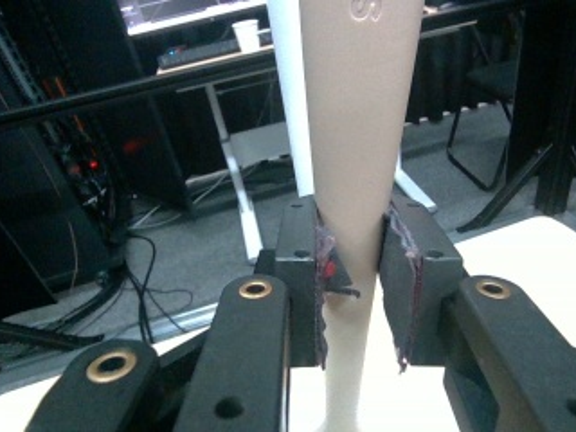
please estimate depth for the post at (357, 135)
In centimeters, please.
Approximately 8.0 centimeters
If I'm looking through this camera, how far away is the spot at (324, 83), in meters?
Approximately 0.076 meters
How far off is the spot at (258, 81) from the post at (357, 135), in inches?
Approximately 71.1 inches
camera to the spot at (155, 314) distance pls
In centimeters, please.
Approximately 138.9 centimeters
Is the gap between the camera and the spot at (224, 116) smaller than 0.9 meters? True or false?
False
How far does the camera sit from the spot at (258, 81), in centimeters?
Approximately 178.0 centimeters
